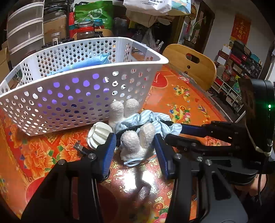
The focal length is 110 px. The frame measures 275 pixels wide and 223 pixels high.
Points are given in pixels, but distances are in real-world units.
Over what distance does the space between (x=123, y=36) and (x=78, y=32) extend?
2.259 feet

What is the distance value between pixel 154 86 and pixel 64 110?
254 millimetres

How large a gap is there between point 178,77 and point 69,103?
399 millimetres

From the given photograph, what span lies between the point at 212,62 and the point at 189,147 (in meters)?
0.625

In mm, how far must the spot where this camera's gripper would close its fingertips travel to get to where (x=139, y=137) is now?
7

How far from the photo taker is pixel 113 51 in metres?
0.277

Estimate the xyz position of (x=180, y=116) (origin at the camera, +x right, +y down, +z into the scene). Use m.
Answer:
(0.113, 0.019, 0.243)

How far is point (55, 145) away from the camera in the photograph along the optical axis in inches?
5.82

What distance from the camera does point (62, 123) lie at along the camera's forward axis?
0.474 feet

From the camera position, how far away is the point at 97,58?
0.193 m

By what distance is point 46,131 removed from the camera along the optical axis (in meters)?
0.142

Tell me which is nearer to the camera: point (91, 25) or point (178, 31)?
point (91, 25)

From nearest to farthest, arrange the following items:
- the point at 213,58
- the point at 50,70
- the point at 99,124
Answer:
1. the point at 99,124
2. the point at 50,70
3. the point at 213,58

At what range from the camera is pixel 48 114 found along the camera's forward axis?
0.114m

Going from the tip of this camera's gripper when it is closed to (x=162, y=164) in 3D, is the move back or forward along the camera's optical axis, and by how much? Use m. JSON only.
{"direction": "back", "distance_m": 0.054}

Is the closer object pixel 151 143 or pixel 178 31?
pixel 151 143

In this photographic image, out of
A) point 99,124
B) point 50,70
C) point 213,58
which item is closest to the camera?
point 99,124

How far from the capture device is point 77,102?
0.125 m

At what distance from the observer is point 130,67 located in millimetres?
118

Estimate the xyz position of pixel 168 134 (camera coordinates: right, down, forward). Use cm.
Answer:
(5.1, 3.7, 15.0)

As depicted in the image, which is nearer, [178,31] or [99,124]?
[99,124]

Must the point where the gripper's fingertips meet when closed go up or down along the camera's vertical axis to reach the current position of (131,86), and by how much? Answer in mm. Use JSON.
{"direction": "up", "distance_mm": 67}

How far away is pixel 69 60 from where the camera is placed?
0.236 m

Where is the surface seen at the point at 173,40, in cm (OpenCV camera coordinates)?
(79.6, -139.5, 171.4)

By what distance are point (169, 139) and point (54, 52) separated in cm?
34.2

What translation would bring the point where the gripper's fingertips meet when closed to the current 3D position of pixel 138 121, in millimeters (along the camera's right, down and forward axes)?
(6, -16, 22)

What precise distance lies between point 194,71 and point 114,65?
681 millimetres
